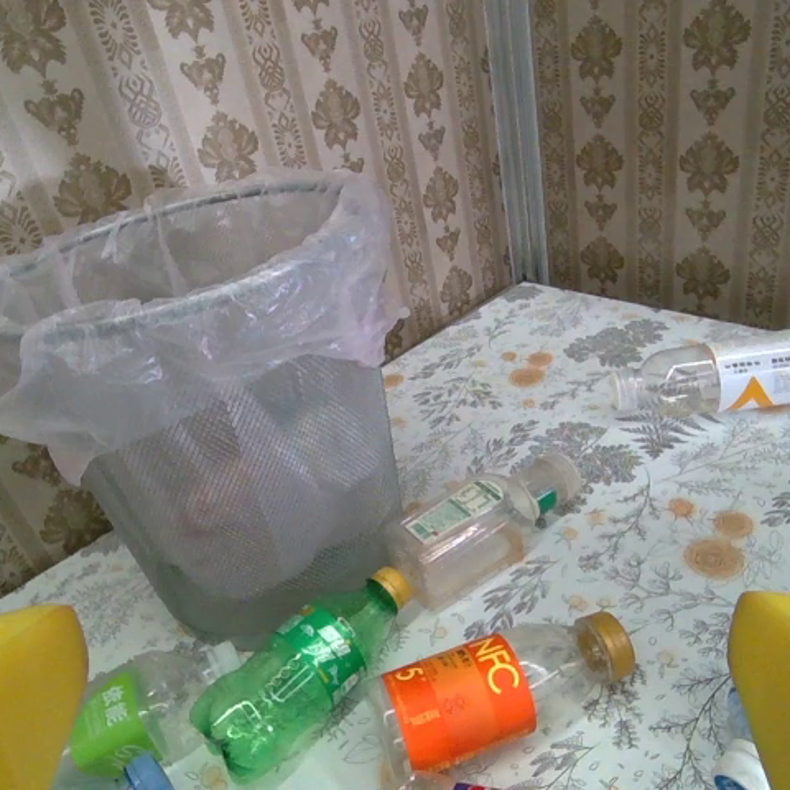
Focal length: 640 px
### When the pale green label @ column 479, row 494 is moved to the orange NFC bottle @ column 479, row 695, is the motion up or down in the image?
down

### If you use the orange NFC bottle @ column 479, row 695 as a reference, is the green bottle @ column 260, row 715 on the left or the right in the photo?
left

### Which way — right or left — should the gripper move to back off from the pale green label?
left

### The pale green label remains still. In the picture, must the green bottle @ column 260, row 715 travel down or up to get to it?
up

